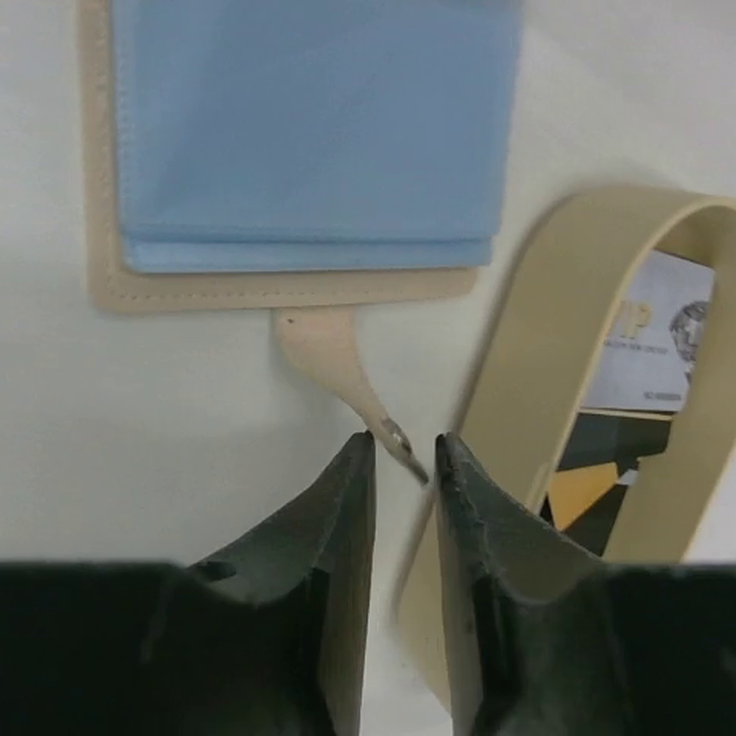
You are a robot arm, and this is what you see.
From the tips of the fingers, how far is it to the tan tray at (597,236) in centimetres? Approx. 8.1 cm
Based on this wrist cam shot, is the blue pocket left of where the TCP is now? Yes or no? Yes
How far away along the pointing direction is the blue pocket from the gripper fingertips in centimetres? Approx. 5.3 cm
